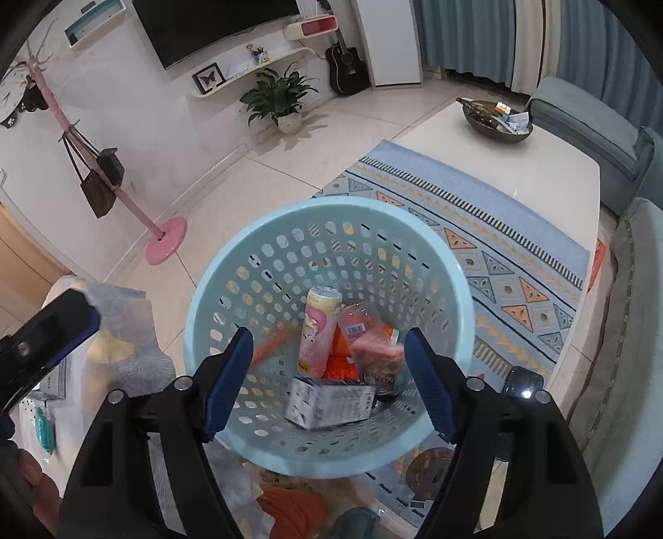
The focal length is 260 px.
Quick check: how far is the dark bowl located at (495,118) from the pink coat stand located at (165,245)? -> approx. 173.9 cm
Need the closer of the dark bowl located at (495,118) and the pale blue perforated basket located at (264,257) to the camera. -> the pale blue perforated basket
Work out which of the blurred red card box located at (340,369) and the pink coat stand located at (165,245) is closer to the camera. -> the blurred red card box
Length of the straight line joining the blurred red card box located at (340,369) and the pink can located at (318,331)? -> approx. 6.9 cm
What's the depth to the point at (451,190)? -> approx. 55.6 cm
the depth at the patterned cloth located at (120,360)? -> approx. 14.9 cm
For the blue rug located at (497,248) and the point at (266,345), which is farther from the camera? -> the blue rug located at (497,248)
